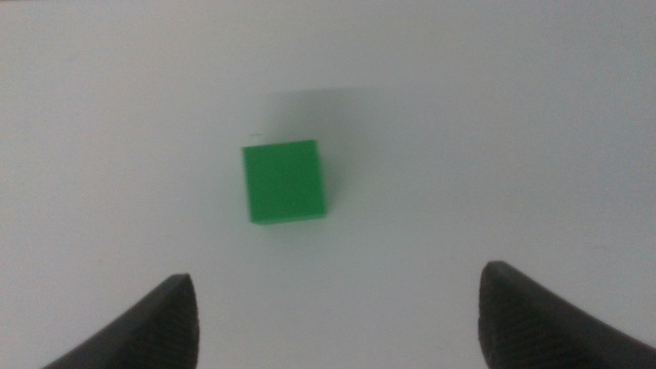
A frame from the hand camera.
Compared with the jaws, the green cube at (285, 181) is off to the left.
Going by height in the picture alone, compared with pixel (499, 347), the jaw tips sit higher.
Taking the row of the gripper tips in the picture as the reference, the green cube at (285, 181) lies above it.
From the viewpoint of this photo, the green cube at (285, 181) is 29.0cm away.
